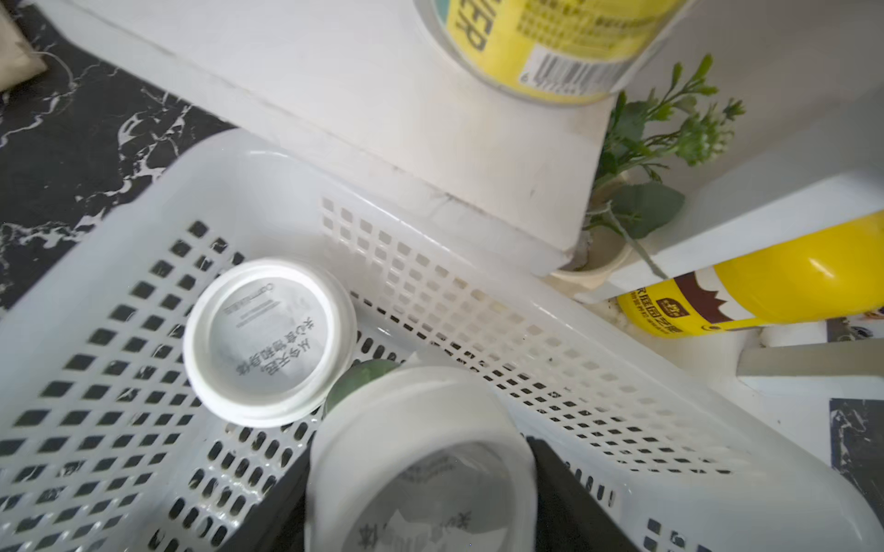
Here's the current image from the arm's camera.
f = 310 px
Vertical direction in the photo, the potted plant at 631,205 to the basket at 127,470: down.
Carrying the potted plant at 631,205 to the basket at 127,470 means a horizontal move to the left in the frame.
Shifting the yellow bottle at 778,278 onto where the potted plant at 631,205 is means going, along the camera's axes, 63 mm left, 36 mm up and 14 mm forward.
